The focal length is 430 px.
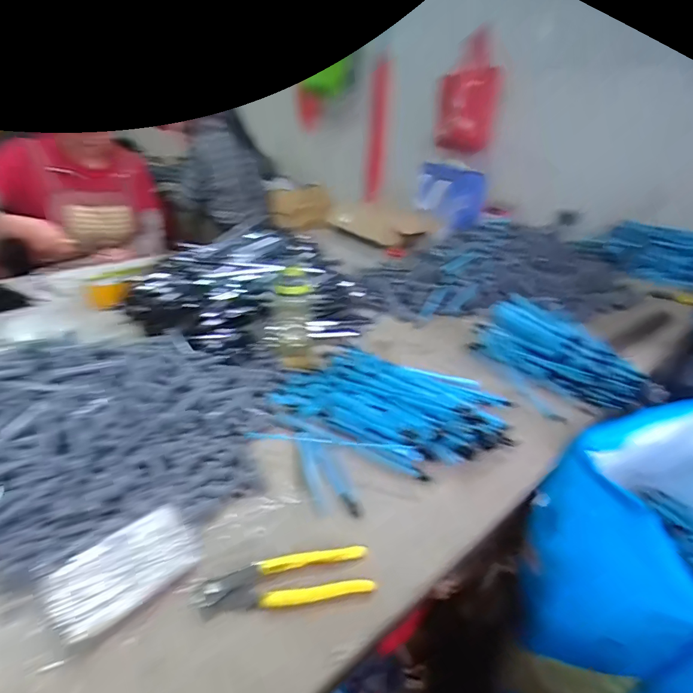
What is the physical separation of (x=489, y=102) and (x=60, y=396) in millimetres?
1627

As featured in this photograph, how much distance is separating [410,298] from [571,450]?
1.588ft

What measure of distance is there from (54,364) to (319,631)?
1.518 ft

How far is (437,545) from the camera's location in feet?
1.554

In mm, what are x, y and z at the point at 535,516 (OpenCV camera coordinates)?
(288, 259, 649)

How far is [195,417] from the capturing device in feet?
1.962

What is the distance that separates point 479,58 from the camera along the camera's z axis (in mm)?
1488

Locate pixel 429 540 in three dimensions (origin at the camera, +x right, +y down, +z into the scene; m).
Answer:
(0.094, 0.218, 0.479)

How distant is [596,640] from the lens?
47.7cm

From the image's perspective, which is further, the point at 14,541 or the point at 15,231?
the point at 15,231

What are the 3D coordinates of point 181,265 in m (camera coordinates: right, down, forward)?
(-0.322, -0.158, 0.830)

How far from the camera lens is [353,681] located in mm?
790

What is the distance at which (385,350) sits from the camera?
0.911 meters

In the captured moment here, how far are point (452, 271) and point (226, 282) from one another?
0.521 metres

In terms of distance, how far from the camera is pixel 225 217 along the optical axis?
71.61 inches

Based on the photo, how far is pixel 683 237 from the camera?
111.3cm

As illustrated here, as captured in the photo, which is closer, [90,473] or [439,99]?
[90,473]

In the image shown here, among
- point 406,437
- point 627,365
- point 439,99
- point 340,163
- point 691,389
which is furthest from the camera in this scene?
point 340,163

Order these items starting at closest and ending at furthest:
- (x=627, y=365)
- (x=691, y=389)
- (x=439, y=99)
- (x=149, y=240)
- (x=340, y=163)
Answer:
(x=627, y=365)
(x=691, y=389)
(x=149, y=240)
(x=439, y=99)
(x=340, y=163)

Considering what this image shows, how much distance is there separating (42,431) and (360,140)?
191.5 centimetres

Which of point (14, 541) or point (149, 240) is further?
point (149, 240)

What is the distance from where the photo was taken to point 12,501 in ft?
1.470

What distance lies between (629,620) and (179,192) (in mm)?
1955
